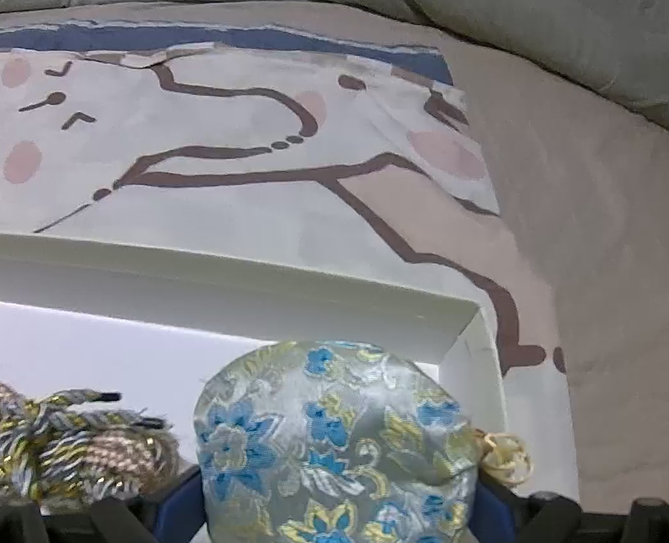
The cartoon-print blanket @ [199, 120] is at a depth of 32.5 centimeters.
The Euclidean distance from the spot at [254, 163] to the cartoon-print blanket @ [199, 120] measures 6.3 centimeters.
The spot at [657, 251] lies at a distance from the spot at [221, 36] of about 46.8 centimeters.
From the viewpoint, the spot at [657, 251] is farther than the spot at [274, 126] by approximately 5.7 centimeters.
